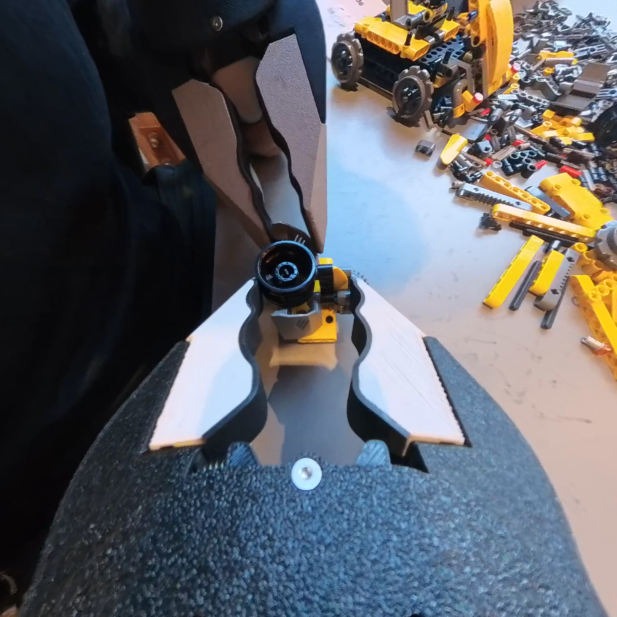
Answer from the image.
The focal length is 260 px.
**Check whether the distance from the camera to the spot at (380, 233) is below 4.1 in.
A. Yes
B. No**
B.

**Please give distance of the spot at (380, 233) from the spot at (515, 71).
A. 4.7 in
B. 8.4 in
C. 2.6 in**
B.

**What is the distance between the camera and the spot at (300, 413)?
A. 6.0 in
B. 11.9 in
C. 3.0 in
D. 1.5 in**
A.

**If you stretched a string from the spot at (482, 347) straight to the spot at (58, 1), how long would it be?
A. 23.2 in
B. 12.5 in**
B.

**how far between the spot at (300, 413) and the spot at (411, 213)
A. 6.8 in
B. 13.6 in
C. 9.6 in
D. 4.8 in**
A.

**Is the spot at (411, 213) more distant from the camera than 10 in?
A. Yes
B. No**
B.

